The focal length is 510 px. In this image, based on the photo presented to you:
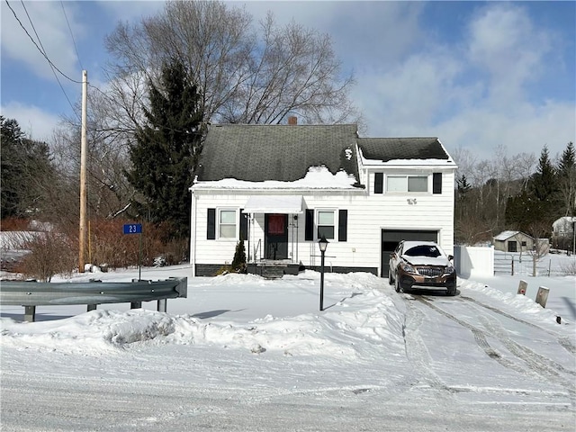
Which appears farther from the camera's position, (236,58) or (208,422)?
(236,58)

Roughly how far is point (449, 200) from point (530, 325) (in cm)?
1065

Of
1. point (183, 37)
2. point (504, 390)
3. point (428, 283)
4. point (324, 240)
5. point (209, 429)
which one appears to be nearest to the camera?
point (209, 429)

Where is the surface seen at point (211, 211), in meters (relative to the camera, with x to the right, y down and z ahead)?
(-3.16, -0.21, 21.39)

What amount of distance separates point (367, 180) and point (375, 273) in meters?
3.83

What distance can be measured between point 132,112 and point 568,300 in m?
29.4

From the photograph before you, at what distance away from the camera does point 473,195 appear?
249ft

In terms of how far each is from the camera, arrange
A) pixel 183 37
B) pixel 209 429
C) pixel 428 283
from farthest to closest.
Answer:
pixel 183 37 > pixel 428 283 > pixel 209 429

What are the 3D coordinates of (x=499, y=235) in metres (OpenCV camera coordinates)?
(24.95, 2.29, 60.88)

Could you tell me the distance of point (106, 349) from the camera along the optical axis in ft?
21.7

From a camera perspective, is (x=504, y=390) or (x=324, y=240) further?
(x=324, y=240)

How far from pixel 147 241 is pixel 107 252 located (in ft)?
7.32

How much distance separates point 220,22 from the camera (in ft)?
119

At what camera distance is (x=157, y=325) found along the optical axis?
7453 mm

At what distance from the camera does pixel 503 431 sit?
4.57 meters

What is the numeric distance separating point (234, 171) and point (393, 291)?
9.20m

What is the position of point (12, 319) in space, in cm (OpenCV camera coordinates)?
(-414, 156, 773)

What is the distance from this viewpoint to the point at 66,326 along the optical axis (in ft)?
23.4

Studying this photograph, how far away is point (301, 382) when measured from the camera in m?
5.90

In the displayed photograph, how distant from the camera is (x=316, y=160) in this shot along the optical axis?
2309 centimetres

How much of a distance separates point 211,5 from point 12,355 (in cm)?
3426

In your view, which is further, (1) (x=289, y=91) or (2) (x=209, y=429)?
(1) (x=289, y=91)

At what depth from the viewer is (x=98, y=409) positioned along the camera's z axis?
4805 mm
